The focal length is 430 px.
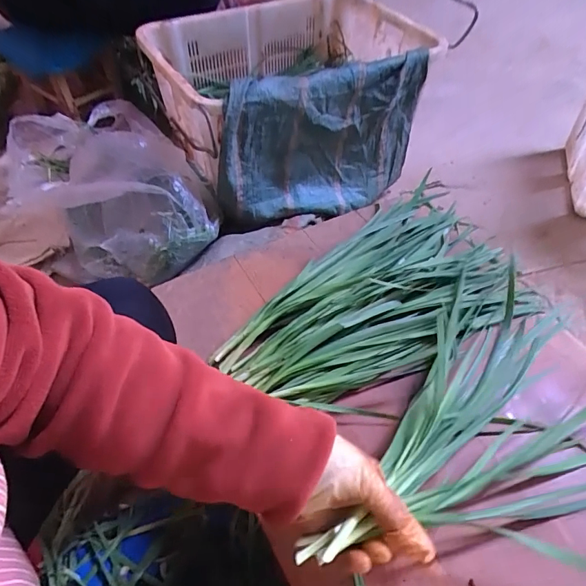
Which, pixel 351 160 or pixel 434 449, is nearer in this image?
pixel 434 449

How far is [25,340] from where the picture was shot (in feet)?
0.84

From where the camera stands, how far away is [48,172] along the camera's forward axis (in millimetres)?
1117

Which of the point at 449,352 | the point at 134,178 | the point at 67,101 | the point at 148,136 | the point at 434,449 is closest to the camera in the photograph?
the point at 434,449

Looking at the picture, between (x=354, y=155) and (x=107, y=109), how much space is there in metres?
0.68

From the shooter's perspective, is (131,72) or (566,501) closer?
(566,501)

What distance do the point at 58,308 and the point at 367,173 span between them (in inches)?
37.23

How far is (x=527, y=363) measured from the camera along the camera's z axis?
491mm

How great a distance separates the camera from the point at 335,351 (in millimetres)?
451

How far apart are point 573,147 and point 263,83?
96.8 centimetres

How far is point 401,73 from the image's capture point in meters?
0.91

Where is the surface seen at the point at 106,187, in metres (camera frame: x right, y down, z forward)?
(-0.397, -0.225, 0.915)

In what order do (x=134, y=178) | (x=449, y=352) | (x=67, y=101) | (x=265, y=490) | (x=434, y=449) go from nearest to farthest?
(x=265, y=490), (x=434, y=449), (x=449, y=352), (x=134, y=178), (x=67, y=101)

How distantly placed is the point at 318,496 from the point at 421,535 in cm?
8.2

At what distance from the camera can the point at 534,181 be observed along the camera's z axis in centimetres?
127.3

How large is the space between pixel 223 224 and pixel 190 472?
77.3 cm

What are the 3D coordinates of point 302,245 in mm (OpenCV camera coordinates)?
(13, -65, 580)

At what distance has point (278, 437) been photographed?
296 mm

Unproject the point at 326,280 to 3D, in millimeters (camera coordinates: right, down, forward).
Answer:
(40, -15, 519)

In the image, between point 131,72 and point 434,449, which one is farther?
point 131,72

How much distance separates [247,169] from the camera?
36.50 inches

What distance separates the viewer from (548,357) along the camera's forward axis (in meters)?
0.50

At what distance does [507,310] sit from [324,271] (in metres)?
0.23
